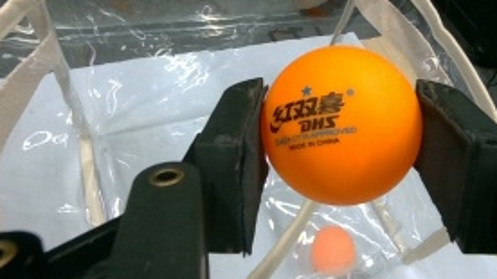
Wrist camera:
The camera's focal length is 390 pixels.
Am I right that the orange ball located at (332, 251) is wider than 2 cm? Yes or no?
yes
